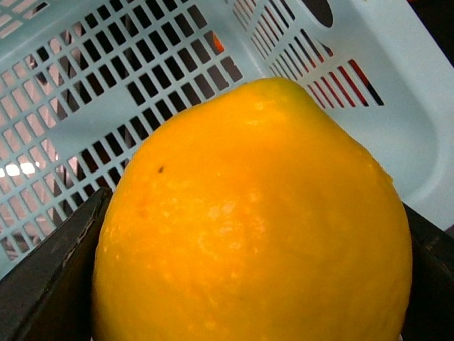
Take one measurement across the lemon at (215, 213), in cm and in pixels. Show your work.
Actual size: about 5.8 cm
Edges: (106, 213), (405, 213)
Apparent size = 405 - 106 = 299 px
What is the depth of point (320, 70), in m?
0.22
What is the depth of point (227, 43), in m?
0.34
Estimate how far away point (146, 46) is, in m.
0.36
